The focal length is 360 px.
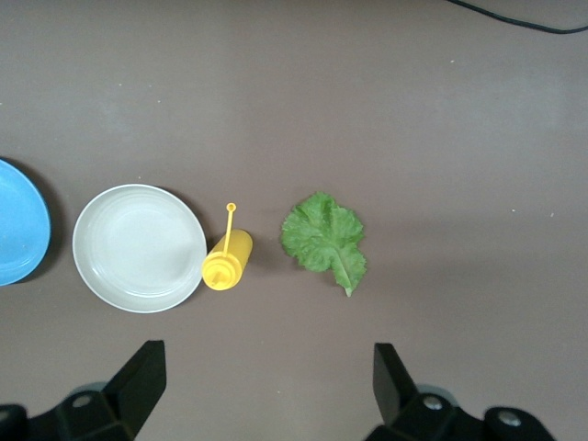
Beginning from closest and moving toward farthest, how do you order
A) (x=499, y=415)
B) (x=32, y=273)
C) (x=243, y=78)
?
(x=499, y=415)
(x=243, y=78)
(x=32, y=273)

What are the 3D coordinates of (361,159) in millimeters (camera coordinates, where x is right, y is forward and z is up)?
(98, 537, 95)

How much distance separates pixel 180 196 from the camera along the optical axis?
53.8cm

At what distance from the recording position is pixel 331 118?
20.68 inches

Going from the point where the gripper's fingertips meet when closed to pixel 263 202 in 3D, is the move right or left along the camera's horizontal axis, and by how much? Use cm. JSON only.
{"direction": "left", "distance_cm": 4.0}

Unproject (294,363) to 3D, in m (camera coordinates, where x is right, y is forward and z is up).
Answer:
(-0.003, 0.594, -0.236)

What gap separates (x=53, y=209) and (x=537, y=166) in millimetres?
746

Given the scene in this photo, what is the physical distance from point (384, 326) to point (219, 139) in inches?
15.69

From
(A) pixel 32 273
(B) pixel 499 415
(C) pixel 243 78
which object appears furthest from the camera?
(A) pixel 32 273

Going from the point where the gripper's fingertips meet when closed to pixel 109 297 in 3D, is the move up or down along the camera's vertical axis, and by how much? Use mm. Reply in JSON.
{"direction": "down", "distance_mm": 56}

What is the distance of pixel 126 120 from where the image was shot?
1.694 feet

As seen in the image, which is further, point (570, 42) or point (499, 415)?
point (570, 42)

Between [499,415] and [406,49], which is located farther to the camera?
[406,49]

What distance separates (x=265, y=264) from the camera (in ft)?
1.843

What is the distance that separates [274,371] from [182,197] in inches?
12.73

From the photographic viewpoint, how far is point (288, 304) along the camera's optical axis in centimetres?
57.5

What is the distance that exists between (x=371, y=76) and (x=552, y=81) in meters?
0.273

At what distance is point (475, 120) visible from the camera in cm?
53.2

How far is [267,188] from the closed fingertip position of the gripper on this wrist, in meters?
0.394

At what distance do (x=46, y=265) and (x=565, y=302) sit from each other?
84.5 centimetres

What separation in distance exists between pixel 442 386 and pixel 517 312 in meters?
0.179

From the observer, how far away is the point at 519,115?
533 millimetres

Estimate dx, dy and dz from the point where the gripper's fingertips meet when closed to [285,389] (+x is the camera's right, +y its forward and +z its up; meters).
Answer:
(-0.008, 0.438, -0.224)

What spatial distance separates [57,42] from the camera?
1.623 ft

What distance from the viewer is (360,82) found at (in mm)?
517

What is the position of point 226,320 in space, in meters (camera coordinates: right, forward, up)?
(-0.113, 0.576, -0.159)
